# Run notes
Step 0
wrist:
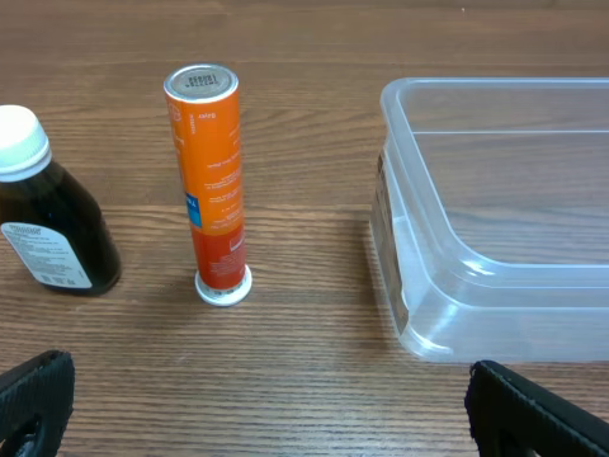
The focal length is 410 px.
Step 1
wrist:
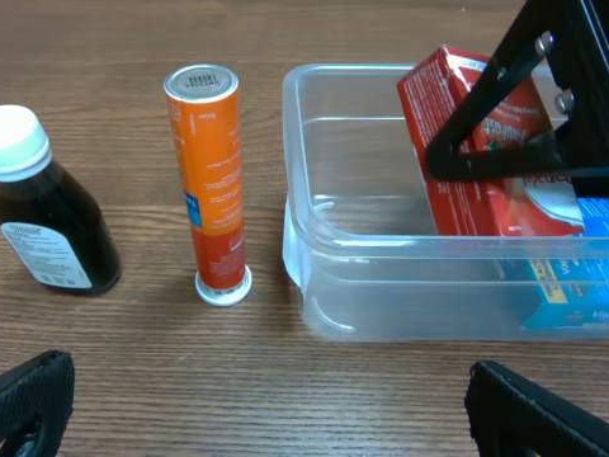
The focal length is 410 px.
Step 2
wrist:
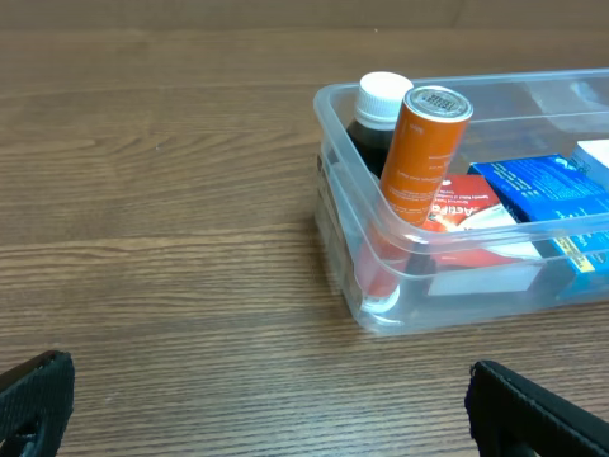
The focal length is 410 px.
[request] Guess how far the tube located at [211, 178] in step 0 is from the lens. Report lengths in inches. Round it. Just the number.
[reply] 7
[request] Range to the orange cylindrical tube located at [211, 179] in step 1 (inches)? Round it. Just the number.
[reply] 7
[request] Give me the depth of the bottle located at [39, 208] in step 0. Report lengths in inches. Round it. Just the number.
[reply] 7
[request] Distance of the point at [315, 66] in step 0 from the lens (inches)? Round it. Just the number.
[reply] 17
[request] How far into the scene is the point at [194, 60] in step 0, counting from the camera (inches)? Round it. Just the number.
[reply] 17
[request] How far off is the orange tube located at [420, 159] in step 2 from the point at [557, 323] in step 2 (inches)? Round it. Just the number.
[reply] 7
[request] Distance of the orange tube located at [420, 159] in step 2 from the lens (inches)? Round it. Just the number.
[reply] 7
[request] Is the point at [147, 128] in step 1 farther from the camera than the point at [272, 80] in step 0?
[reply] no
